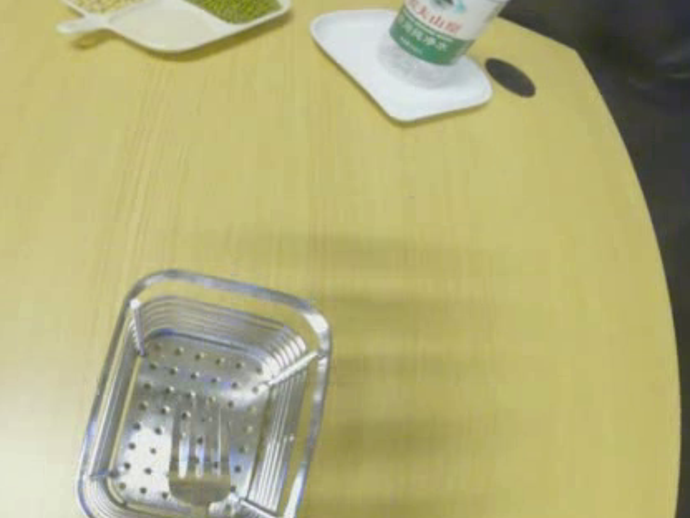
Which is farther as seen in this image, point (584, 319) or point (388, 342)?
point (584, 319)

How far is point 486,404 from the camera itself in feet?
1.109

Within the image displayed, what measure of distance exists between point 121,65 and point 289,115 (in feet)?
0.436

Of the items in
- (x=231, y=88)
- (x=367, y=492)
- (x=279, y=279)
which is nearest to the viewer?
(x=367, y=492)

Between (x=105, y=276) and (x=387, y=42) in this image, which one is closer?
(x=105, y=276)

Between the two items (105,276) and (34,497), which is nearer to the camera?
(34,497)

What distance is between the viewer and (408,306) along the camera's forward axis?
1.141ft

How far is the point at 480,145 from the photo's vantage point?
43.5 cm

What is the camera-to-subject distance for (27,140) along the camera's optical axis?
0.318 metres

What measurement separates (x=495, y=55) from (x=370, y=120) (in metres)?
0.209

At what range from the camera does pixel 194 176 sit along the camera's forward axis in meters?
0.341

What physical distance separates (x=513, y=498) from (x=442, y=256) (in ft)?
0.626

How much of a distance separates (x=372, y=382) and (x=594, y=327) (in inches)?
7.90

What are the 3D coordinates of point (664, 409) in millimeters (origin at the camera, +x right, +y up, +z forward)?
(283, -120, 396)

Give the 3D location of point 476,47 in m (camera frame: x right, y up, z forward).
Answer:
(0.143, 0.251, 0.505)

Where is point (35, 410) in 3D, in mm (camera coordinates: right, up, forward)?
(-167, -89, 249)

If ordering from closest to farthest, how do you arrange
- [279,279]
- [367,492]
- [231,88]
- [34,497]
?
1. [34,497]
2. [367,492]
3. [279,279]
4. [231,88]

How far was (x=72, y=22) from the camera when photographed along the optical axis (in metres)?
0.361

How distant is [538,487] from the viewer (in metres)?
0.328

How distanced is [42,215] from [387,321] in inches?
8.94

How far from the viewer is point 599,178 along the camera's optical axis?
18.79 inches

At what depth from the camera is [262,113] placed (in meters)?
0.380

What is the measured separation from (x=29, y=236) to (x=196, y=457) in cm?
18.3
